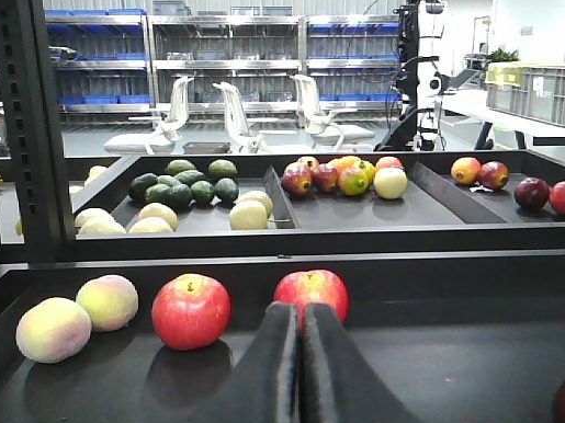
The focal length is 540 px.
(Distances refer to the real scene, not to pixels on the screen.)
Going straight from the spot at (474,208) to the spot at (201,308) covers 71 centimetres.
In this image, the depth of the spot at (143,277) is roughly 79 centimetres.
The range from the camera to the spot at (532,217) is 119 centimetres.
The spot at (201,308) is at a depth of 67 centimetres.
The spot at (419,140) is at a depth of 227 centimetres.
